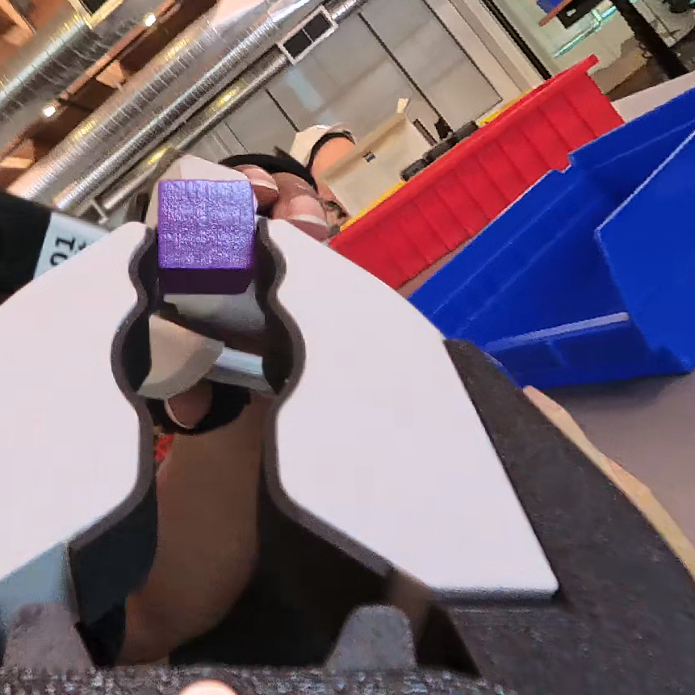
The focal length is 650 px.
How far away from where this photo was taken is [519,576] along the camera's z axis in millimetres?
72

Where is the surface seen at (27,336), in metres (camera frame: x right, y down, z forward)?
(-0.047, -0.002, 0.087)

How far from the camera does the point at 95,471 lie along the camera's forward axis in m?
0.07

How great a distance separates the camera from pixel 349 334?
0.10 meters

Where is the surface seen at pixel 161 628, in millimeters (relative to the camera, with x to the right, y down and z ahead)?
(-134, 187, 447)

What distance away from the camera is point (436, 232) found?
908mm

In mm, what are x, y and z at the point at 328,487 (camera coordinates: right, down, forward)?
(-4, 15, 76)

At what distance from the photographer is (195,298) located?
19.2 centimetres

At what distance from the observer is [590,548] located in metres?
0.08

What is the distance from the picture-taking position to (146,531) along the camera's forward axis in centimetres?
7.5

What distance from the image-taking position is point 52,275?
99 millimetres

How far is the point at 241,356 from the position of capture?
193 millimetres
